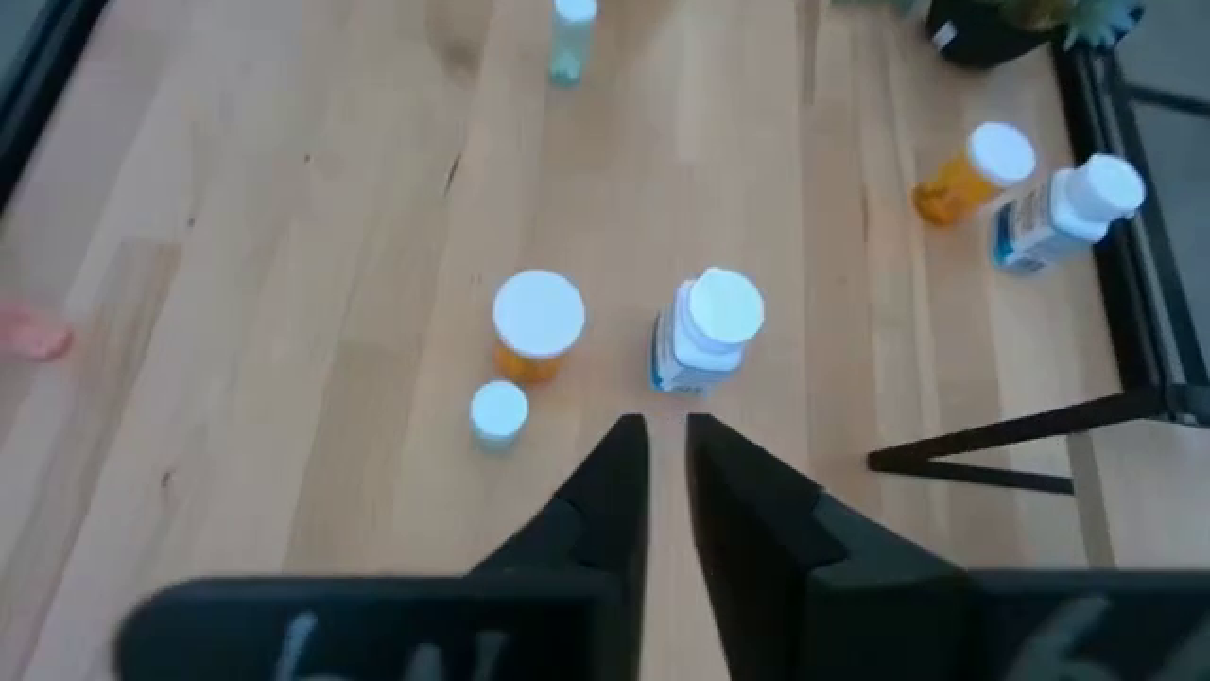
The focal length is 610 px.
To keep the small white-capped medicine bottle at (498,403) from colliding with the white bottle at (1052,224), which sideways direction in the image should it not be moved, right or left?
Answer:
right
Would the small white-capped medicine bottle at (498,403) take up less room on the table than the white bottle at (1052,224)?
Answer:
yes
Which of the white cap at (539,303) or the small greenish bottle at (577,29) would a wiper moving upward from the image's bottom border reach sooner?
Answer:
the white cap
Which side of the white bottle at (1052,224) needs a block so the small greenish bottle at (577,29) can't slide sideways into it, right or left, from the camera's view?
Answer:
left
